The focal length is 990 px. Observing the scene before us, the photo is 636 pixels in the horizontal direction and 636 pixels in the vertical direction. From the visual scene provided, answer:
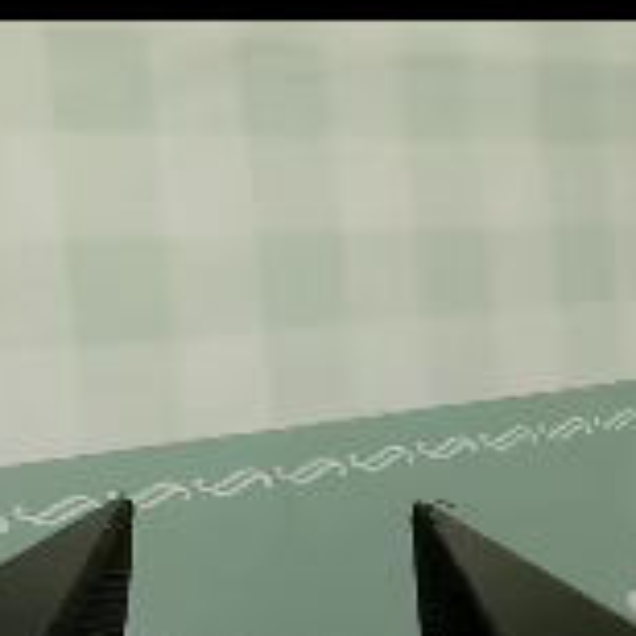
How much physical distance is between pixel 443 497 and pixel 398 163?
0.14m

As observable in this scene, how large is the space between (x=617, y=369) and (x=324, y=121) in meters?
0.19

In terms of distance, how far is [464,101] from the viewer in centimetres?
44.8

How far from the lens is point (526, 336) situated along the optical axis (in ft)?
1.50

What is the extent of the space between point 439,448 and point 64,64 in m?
0.22

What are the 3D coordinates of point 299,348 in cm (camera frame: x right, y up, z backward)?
(-0.7, -1.2, -39.7)

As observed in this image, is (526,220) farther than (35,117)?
Yes

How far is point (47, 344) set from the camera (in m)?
0.35

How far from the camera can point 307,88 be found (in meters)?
0.41

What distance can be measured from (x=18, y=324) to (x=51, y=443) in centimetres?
4.3

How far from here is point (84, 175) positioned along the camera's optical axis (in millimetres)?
359

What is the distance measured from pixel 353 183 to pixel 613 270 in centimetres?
15.0

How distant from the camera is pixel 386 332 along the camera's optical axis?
1.373ft

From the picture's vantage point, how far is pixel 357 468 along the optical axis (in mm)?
407

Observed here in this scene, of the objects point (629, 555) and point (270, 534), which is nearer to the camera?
point (270, 534)

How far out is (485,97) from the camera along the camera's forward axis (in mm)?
454

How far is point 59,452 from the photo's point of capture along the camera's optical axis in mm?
346

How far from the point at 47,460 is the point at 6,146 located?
11.0 cm

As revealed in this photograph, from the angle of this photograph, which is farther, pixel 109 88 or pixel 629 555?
pixel 629 555

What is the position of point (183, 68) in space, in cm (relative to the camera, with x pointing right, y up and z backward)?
(-5.1, 9.5, -38.2)

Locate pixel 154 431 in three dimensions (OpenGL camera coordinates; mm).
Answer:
(-60, -42, -364)
